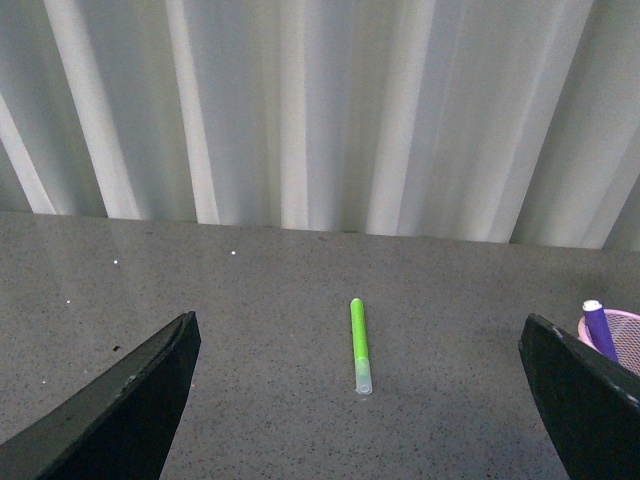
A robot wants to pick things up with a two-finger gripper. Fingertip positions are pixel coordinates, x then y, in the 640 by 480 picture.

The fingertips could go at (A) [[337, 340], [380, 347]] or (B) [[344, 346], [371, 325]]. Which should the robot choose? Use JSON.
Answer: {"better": "A", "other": "slips"}

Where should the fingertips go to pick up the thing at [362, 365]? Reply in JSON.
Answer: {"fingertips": [[343, 342], [374, 343]]}

